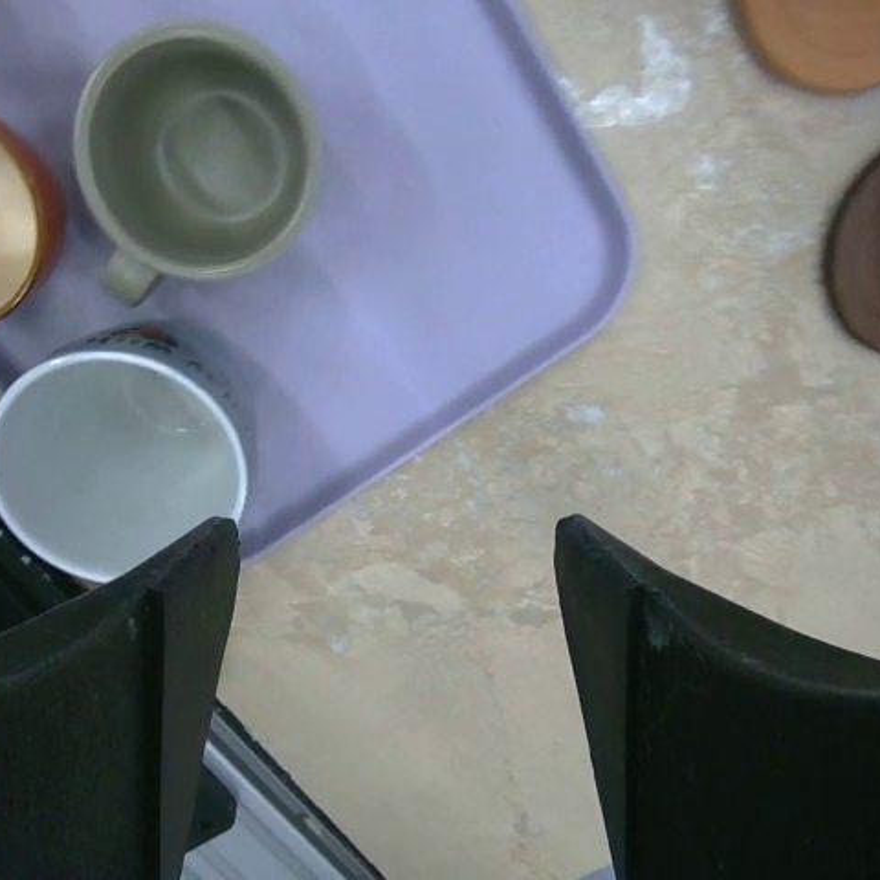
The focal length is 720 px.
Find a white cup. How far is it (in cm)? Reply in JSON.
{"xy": [118, 444], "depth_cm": 25.3}
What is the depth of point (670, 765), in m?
0.085
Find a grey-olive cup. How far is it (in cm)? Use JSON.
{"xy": [198, 151], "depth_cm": 23.9}
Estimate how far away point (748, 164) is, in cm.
26.2
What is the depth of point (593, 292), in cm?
27.2
